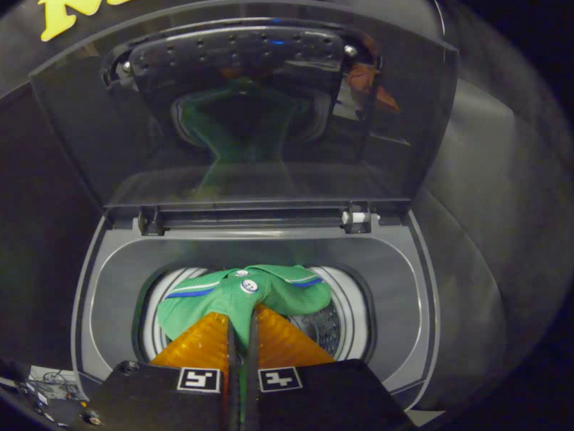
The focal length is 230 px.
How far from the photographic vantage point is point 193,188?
211mm

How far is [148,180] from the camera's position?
7.84 inches

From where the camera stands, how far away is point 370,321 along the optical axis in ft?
0.715

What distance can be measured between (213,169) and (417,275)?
9.17 inches

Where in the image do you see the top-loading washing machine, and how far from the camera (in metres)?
(116, 289), 0.191 metres

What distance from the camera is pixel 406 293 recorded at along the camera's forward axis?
0.195m

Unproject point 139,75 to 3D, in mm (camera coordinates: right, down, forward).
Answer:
(-102, -122, 113)

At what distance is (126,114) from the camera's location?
139mm

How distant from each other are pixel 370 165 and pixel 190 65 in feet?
0.594

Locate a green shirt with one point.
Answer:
[239, 296]

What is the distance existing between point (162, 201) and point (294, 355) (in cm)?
21.3

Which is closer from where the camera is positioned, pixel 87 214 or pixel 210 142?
pixel 210 142

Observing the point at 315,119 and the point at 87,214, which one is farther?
the point at 87,214

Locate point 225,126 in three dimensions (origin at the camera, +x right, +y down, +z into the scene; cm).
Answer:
(-4.5, -7.9, 16.3)

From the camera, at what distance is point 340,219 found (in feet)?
0.772

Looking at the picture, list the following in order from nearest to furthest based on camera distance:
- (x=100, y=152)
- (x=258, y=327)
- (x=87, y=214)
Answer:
(x=258, y=327) < (x=100, y=152) < (x=87, y=214)

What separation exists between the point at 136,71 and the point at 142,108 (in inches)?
1.50

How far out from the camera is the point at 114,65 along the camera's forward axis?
0.331 feet

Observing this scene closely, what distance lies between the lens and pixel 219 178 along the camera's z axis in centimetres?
20.4
